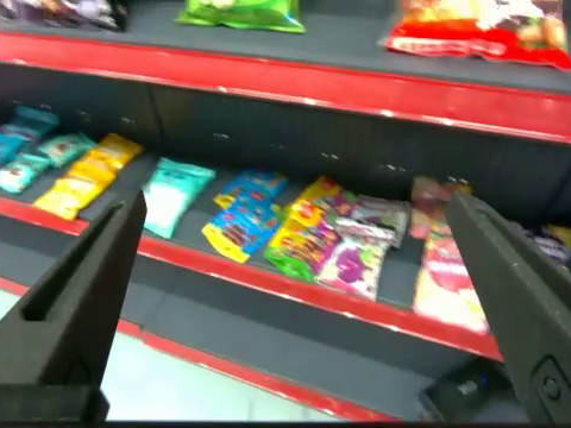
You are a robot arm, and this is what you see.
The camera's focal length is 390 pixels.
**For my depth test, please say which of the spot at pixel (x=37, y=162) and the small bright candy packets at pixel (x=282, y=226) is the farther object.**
The spot at pixel (x=37, y=162).

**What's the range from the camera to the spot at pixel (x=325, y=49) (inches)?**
Around 16.8 in.

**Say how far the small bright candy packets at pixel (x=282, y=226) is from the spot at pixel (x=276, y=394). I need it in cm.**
Around 46.7 cm.

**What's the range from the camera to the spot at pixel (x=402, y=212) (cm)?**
Around 78.0 cm.

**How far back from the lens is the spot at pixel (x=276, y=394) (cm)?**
Around 95.0 cm.

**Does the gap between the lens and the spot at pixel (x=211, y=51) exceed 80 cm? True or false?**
False.

